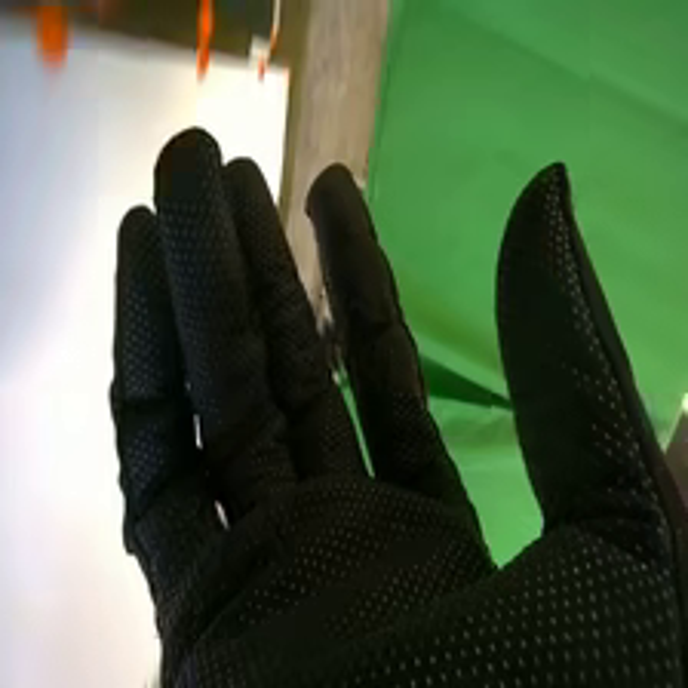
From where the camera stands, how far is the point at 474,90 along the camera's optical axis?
830 millimetres

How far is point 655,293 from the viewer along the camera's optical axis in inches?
33.96

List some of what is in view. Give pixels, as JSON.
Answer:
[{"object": "white sheet", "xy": [53, 324]}]

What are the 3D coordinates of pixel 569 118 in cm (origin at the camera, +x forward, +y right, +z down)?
(84.2, 54.5, -30.7)

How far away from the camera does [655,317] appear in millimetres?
871

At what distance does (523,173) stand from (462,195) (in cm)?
14.9

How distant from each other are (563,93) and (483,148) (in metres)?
0.20

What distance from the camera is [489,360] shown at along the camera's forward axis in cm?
90.5

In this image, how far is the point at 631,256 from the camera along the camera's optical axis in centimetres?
85.5

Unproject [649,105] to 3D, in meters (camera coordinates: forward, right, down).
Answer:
(0.822, 0.722, -0.316)

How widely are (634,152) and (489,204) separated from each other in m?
0.36

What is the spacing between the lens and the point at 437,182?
868 mm

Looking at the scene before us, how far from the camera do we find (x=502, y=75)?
822mm

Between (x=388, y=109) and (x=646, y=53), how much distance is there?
0.60 m

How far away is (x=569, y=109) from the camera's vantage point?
33.04 inches
